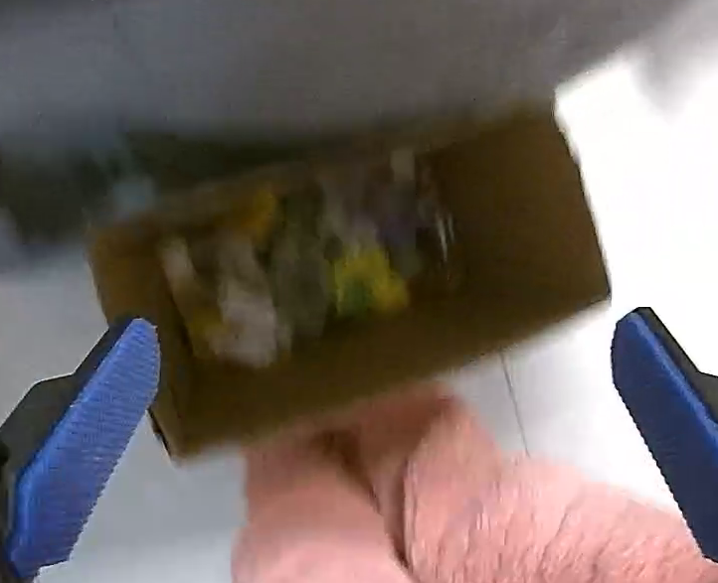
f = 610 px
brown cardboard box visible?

yes

